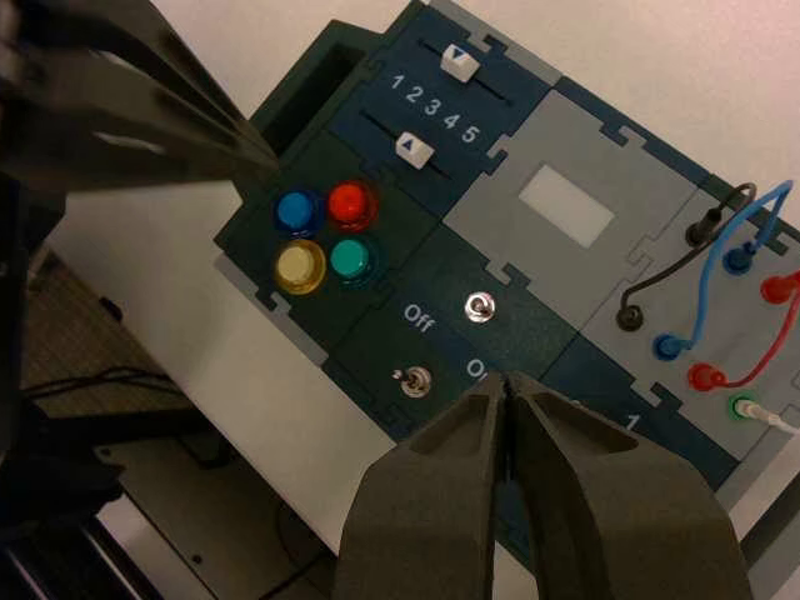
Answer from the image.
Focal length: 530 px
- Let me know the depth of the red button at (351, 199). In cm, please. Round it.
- 31 cm.
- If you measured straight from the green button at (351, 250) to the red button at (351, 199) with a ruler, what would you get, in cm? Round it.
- 3 cm.
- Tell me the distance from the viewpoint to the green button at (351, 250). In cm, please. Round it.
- 30 cm.
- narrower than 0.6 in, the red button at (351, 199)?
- No.
